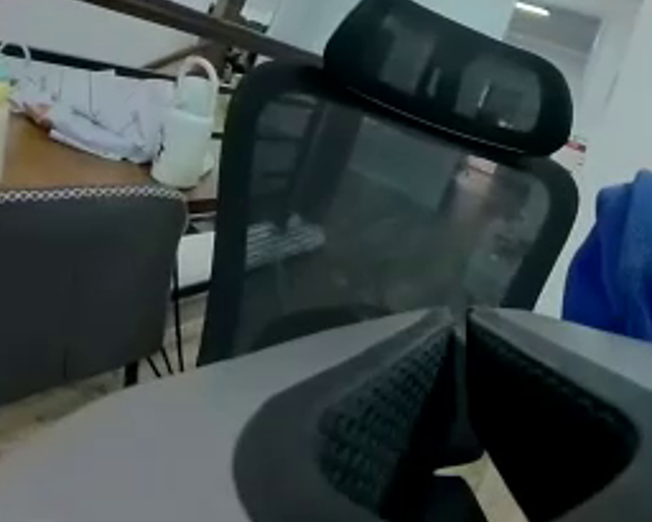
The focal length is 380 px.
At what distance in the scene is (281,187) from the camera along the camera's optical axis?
489mm

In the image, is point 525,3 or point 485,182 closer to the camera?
point 485,182

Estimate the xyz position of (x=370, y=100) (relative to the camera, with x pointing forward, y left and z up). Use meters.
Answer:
(0.464, -0.050, 0.202)

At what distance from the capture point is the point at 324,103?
0.467m

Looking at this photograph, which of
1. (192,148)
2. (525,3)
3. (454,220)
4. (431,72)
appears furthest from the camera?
(525,3)

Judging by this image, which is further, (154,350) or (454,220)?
(154,350)

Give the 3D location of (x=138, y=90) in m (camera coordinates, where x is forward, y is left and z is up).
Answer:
(0.820, 0.438, 0.345)

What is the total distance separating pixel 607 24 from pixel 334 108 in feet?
11.281

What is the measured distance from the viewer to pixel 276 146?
0.474 m

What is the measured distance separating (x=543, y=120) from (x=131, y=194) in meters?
0.546

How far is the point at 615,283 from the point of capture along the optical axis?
12.3 centimetres

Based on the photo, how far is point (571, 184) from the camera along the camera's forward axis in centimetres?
51.1

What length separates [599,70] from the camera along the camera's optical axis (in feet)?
7.877

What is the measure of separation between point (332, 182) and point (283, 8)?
4340mm

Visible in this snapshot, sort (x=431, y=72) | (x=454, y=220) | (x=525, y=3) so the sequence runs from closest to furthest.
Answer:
(x=431, y=72) < (x=454, y=220) < (x=525, y=3)

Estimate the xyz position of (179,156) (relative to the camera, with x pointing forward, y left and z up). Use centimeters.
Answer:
(65.6, 25.2, 16.2)

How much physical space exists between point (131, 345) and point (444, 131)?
62.4cm

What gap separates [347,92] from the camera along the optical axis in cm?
46.4

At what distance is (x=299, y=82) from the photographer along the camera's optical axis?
455 millimetres

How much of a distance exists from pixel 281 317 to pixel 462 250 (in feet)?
0.875

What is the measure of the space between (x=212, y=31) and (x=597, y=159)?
1549mm

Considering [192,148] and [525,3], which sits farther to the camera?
[525,3]

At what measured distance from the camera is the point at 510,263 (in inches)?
22.45
